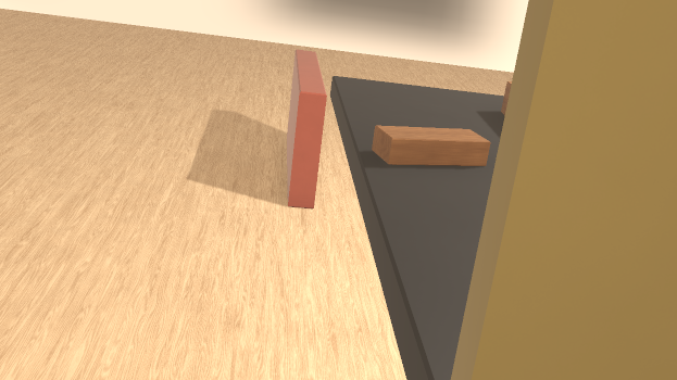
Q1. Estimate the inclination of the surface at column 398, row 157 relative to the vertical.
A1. Approx. 1°.

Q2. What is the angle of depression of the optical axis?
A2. Approx. 19°.

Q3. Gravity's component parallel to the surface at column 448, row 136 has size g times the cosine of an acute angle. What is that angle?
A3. Approx. 88°.

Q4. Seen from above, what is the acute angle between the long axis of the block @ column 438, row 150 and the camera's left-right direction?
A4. Approx. 18°.

